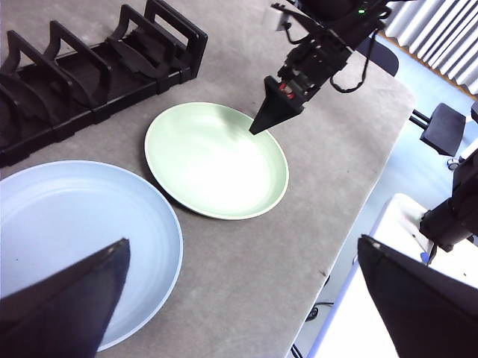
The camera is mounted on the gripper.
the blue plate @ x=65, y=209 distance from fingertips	30.2 centimetres
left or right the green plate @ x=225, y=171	Left
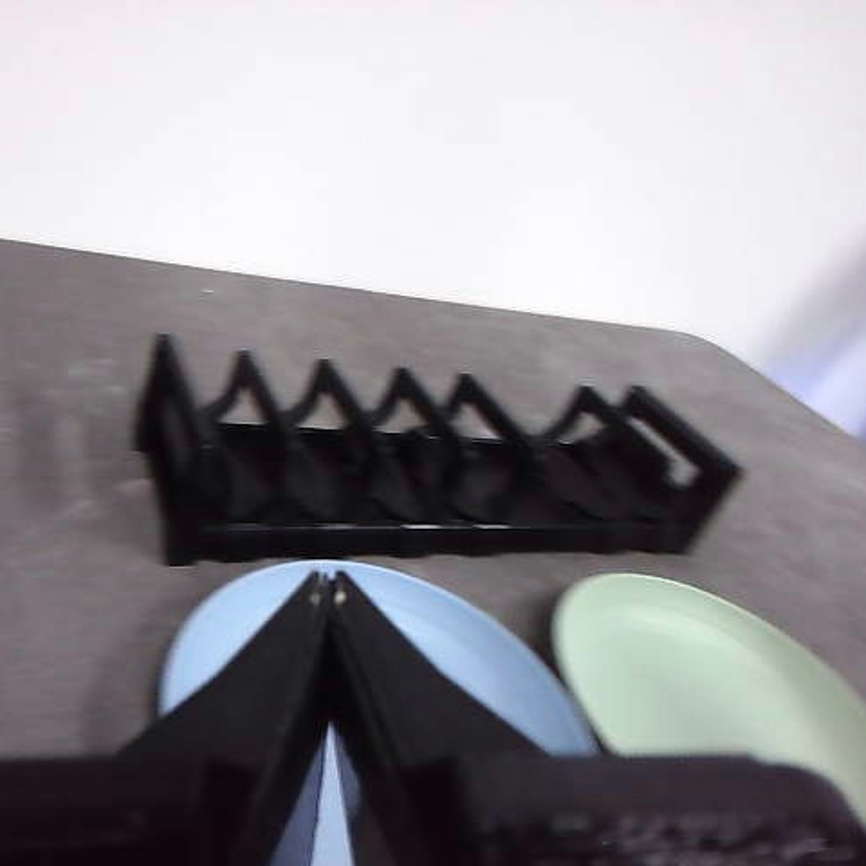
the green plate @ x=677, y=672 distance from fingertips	42.6 centimetres
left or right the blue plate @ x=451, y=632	Right
